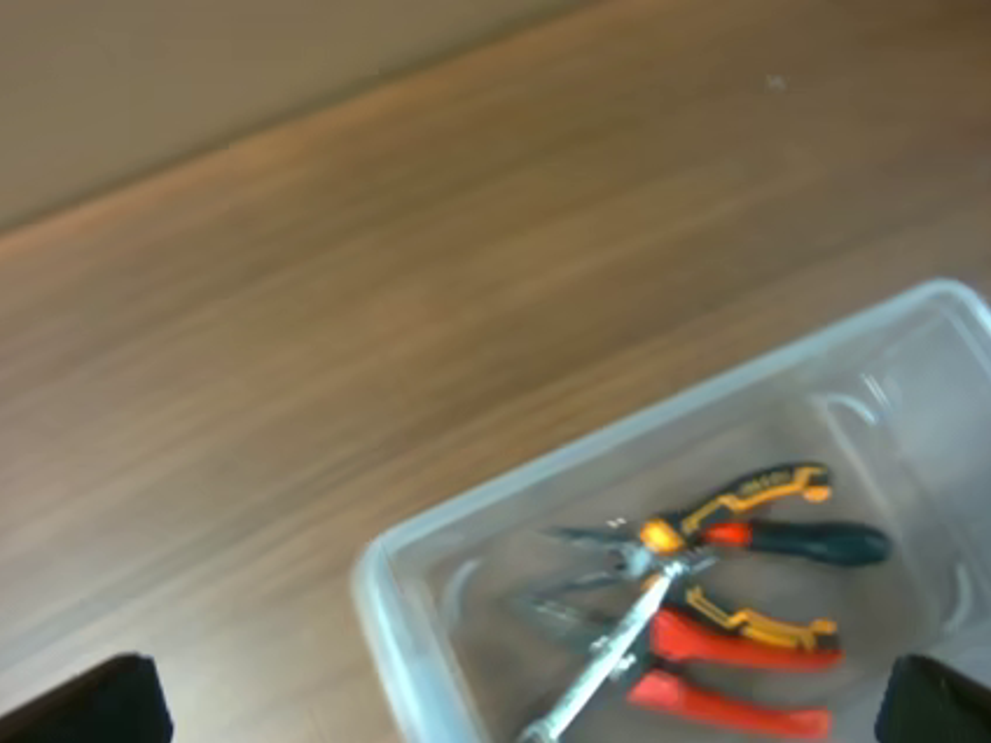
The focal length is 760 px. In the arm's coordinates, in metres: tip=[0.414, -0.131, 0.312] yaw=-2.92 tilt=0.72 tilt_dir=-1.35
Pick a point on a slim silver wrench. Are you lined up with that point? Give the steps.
Slim silver wrench: pixel (545, 727)
Where the gripper would land if it went straight down: (528, 645)
Gap right in the image ≈ 0.009 m
Gap up in the image ≈ -0.041 m
Image right, in the arm's axes = (cos(yaw), sin(yaw)) = (cos(-2.92), sin(-2.92)) = (-0.976, -0.220)
Image up, in the arm's axes = (-sin(yaw), cos(yaw)) = (0.220, -0.976)
Move = gap right × image right + gap up × image up = 0.009 × (-0.976, -0.220) + (-0.041) × (0.220, -0.976) = (-0.018, 0.038) m
Target = tip + move = (0.414, -0.131) + (-0.018, 0.038) = (0.396, -0.093) m
Distance to move = √((-0.018)² + 0.038²) = 0.042 m
Lined up (within 0.02 m)? 0.042 ≥ 0.02, so no
